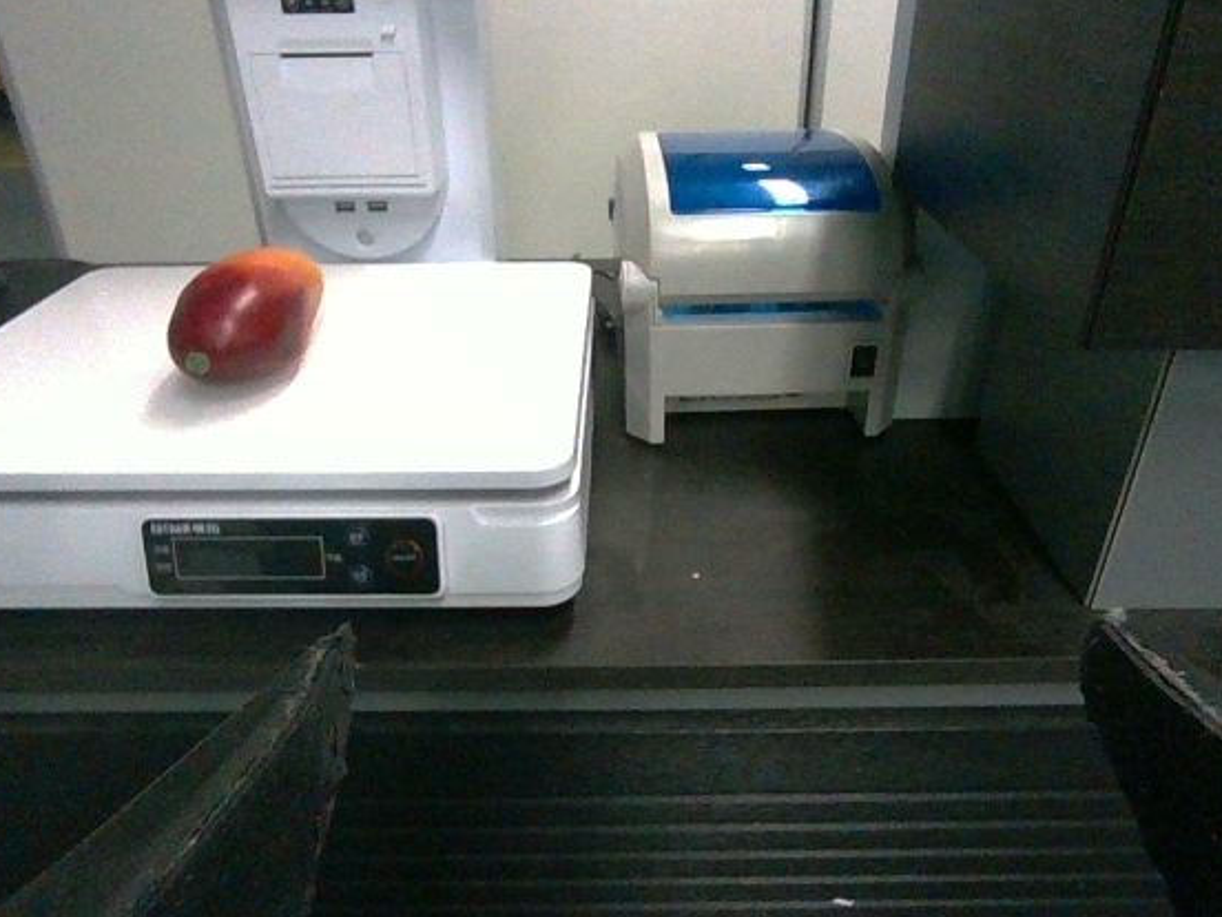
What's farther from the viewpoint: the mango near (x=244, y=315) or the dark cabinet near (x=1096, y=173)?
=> The mango
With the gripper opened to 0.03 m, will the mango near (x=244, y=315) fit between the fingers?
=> No
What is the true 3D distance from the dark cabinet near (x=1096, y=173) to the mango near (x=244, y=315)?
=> 0.358 m
